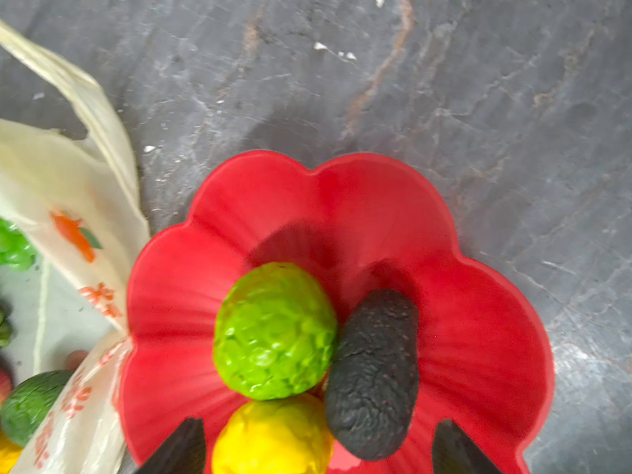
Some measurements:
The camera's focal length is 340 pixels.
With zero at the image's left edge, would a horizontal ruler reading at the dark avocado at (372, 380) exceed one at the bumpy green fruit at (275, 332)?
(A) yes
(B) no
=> A
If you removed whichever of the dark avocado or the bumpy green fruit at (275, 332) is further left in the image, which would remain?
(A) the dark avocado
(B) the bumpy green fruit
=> A
